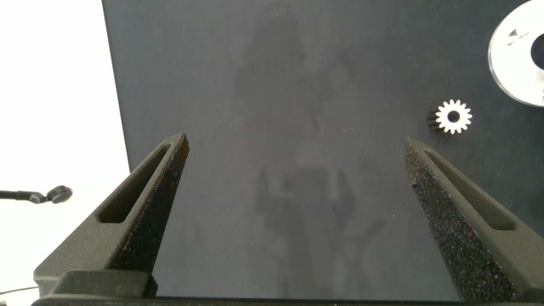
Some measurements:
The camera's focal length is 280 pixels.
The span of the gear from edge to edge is 4.0 cm.
